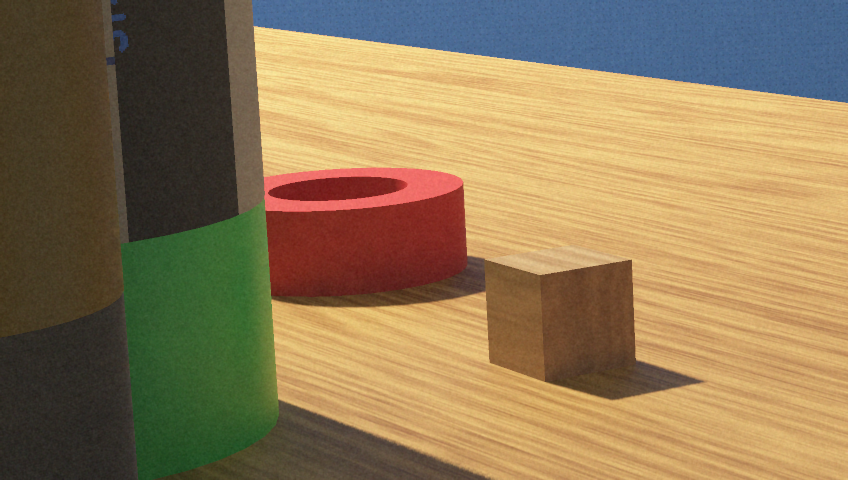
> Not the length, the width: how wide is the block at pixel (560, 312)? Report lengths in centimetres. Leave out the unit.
2.8
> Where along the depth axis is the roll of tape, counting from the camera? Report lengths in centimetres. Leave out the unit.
55.3
